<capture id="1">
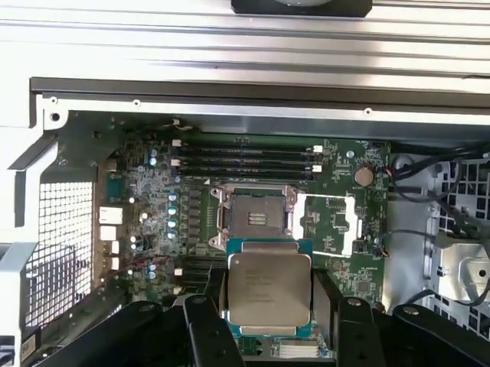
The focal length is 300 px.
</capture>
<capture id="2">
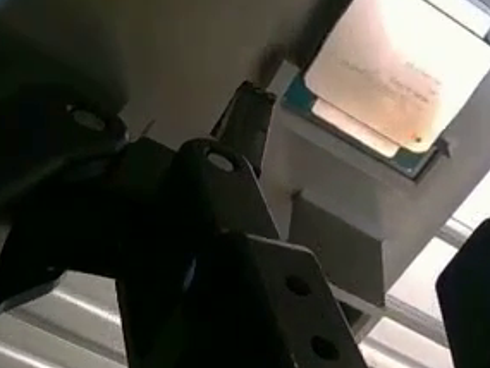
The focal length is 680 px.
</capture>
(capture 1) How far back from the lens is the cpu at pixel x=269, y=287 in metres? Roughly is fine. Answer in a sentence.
It's roughly 0.16m from the lens.

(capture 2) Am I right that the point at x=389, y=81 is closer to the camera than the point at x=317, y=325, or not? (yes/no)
No

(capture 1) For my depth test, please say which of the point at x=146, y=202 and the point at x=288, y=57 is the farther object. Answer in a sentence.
The point at x=146, y=202 lies farther out.

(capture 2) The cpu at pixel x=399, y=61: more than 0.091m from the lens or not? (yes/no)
Yes

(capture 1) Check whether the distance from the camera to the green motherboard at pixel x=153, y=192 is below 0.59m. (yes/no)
Yes

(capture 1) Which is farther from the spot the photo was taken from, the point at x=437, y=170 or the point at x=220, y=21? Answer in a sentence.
It would be the point at x=437, y=170.

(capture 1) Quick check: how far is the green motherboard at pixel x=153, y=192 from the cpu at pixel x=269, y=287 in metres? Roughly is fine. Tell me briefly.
approx 0.21m

